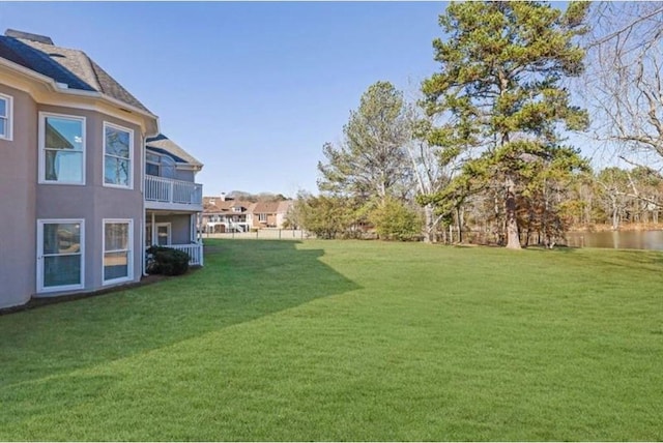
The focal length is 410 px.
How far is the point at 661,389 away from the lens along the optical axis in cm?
428

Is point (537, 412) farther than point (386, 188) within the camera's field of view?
No

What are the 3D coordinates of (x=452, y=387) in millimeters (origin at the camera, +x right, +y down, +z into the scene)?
(1253, 1726, 4309)

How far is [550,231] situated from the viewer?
88.7 ft

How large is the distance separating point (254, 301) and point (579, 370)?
6124mm

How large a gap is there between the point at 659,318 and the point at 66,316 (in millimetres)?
10784

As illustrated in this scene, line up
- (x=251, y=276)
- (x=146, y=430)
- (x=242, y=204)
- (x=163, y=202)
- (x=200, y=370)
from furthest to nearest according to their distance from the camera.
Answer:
(x=242, y=204) → (x=163, y=202) → (x=251, y=276) → (x=200, y=370) → (x=146, y=430)

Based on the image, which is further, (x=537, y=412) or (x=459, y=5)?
(x=459, y=5)

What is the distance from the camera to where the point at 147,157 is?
17.2m

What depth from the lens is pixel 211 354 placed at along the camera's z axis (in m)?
5.39

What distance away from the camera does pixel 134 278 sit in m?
11.6

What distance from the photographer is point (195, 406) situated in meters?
3.85

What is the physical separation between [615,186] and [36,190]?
18547 mm

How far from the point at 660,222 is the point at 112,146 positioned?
40.8 metres

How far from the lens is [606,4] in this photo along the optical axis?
7.20m

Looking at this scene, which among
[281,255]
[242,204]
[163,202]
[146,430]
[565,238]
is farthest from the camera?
[242,204]

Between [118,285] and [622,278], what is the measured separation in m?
14.3

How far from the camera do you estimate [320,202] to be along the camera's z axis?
37.1 m

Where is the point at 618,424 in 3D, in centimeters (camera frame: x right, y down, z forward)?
(243, 172, 351)

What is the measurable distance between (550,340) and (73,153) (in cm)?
1085

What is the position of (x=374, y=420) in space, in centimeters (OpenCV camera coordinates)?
(37, 173, 360)

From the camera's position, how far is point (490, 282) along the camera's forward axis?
1167 cm

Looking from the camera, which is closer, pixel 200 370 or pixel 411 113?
pixel 200 370
